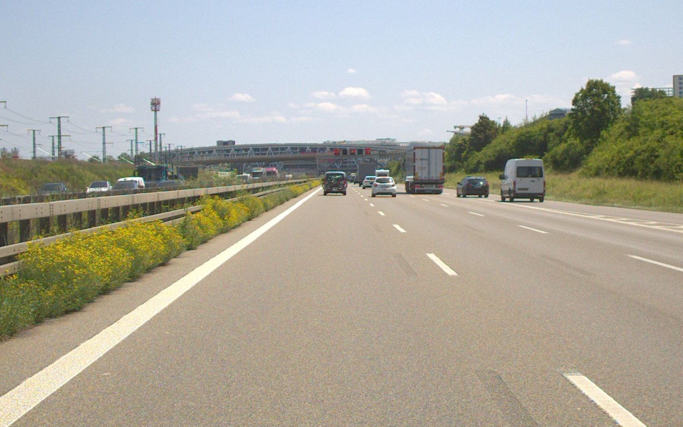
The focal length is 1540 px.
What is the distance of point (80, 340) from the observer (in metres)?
13.7

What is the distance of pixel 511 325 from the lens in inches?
602

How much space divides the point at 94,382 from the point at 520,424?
328 centimetres

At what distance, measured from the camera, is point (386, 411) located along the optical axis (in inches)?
381

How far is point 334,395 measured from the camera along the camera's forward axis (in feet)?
34.2

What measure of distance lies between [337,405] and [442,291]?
9487 mm

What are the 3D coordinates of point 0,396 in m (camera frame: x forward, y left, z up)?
(10.17, 2.24, -1.19)

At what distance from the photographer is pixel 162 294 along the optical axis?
18601 mm

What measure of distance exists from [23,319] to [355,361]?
12.1ft

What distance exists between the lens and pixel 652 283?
821 inches

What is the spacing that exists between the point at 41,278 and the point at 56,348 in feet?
11.5

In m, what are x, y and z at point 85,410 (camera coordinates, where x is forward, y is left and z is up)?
(9.73, 1.61, -1.23)

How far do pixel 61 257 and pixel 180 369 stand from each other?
5.81 metres

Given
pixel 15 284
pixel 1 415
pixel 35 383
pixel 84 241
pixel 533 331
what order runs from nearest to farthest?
pixel 1 415 < pixel 35 383 < pixel 533 331 < pixel 15 284 < pixel 84 241

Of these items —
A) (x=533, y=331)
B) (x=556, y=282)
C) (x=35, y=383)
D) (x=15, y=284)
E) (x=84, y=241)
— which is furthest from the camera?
(x=556, y=282)

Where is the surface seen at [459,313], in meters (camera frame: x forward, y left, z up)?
(16.44, -1.25, -1.06)

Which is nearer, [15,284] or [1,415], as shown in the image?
[1,415]

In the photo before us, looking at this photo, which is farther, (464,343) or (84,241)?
(84,241)

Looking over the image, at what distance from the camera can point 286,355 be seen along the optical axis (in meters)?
12.6

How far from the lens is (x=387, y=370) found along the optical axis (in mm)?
11689

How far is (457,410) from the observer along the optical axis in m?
9.73

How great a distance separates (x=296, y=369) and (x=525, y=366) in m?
1.78

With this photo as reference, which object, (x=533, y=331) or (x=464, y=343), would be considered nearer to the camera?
(x=464, y=343)
